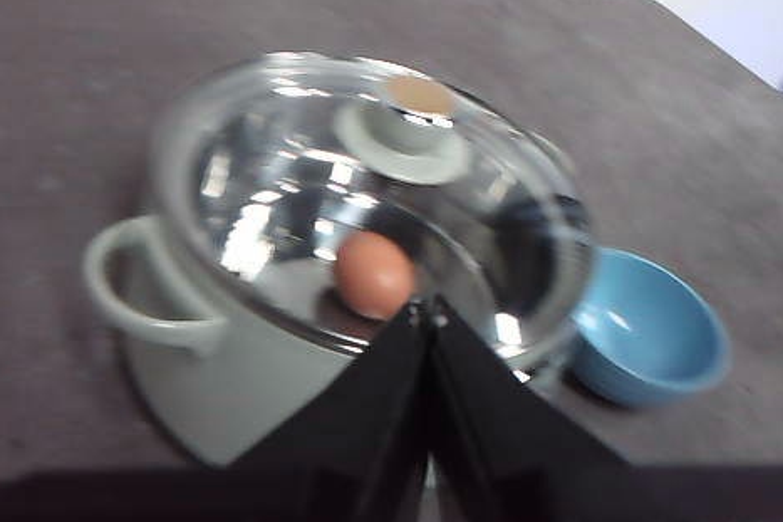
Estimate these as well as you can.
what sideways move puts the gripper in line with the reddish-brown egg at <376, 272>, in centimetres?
Left: 2.9 centimetres
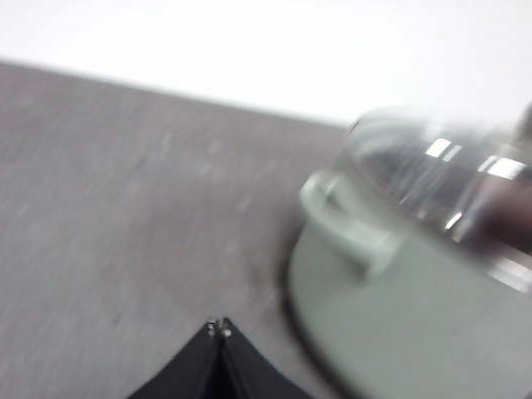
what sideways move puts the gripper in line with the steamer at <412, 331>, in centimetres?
Right: 10.6 centimetres
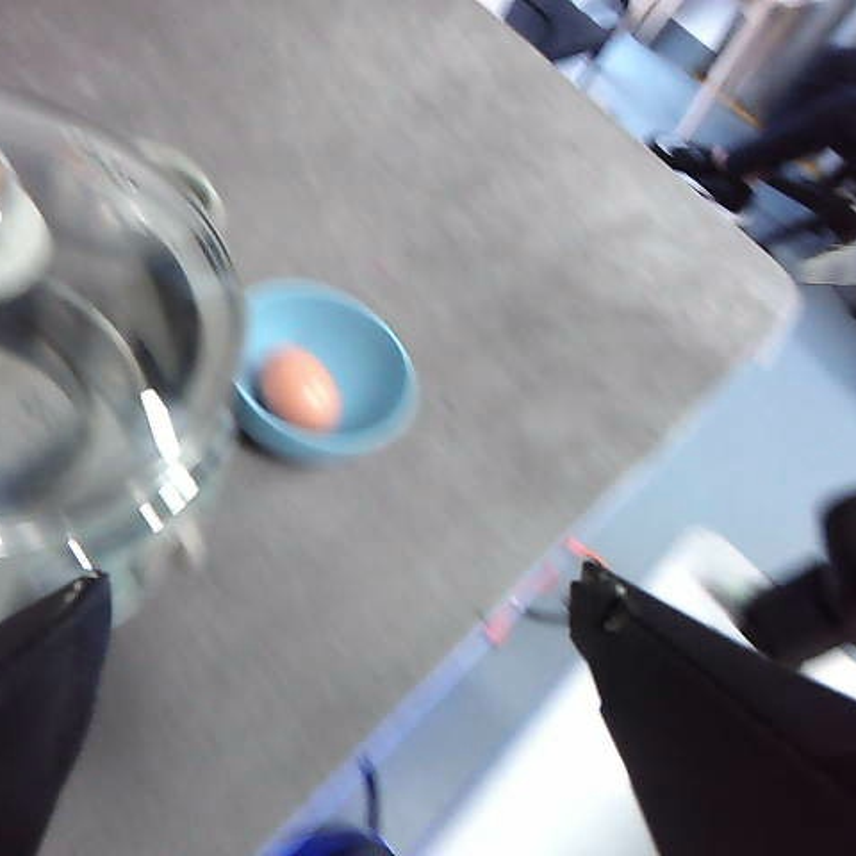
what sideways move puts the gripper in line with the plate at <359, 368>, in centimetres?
Right: 1.0 centimetres
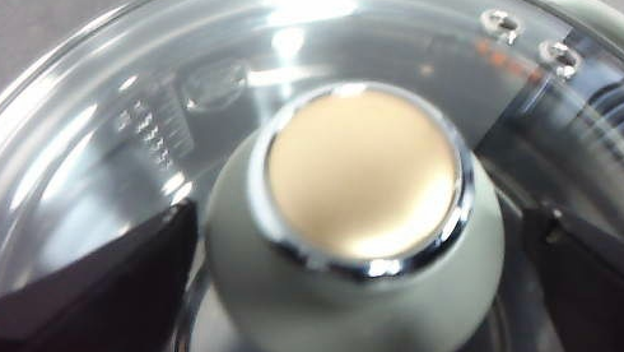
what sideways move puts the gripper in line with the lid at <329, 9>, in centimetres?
Left: 1.3 centimetres
